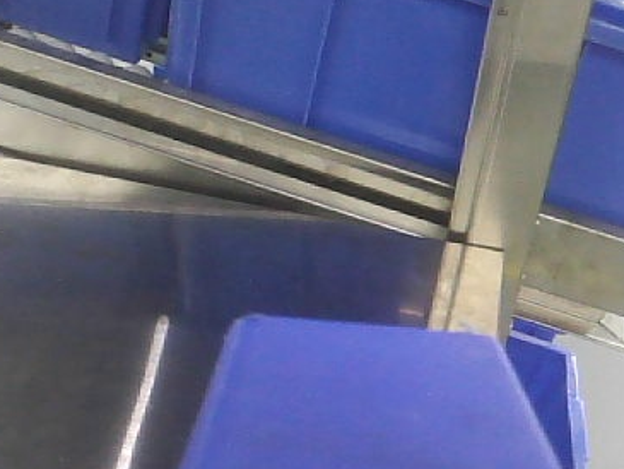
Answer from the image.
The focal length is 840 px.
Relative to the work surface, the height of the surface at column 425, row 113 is 69 millimeters.
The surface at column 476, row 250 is 0 millimeters above the work surface.
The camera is 310 millimeters above the work surface.
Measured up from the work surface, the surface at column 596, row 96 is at 106 millimeters.
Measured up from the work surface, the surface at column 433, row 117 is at 67 millimeters.
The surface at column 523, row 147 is 83 millimeters above the work surface.
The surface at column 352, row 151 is 34 millimeters above the work surface.
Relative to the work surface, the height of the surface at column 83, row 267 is 0 millimeters.
